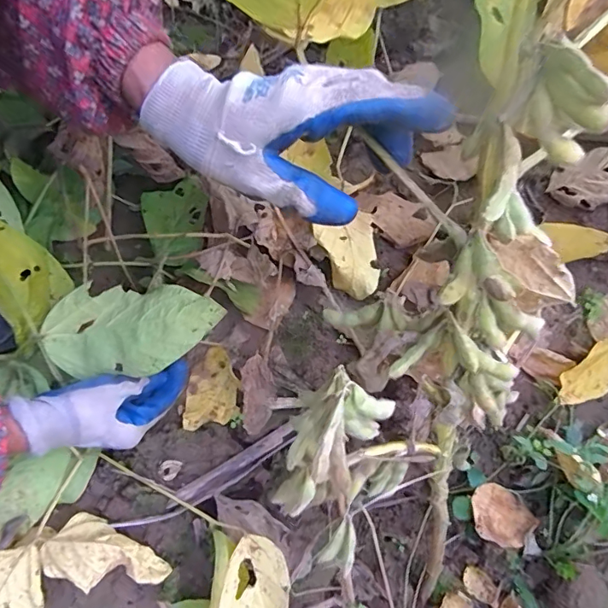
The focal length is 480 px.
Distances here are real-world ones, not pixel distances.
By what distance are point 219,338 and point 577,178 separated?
452 millimetres

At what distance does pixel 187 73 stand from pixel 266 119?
63 millimetres

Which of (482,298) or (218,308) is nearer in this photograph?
(482,298)

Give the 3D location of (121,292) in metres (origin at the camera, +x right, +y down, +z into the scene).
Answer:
(-0.167, -0.010, 0.427)

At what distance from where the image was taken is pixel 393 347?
13.48 inches

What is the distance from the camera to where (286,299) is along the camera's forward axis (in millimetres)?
524

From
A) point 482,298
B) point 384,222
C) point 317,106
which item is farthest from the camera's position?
point 384,222

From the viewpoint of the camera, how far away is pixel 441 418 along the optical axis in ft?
1.118

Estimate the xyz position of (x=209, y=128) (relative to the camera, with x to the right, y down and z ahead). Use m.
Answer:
(-0.055, -0.100, 0.279)

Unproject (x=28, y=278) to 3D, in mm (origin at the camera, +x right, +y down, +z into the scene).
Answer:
(-262, -24, 436)

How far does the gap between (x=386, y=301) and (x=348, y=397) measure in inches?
4.51

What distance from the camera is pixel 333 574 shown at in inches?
17.41

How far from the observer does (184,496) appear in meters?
0.407

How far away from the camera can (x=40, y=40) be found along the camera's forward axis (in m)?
0.288

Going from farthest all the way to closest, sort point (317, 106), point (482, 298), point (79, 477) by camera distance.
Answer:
point (79, 477), point (482, 298), point (317, 106)

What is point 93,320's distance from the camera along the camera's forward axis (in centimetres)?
42.7

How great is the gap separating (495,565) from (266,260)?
1.168 feet

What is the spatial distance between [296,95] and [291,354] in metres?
0.290

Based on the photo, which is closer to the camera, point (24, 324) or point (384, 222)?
point (24, 324)

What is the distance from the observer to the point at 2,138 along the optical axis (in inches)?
18.65

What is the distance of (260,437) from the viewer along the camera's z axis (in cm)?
45.2

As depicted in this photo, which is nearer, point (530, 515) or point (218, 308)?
point (218, 308)

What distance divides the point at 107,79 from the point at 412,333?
253mm
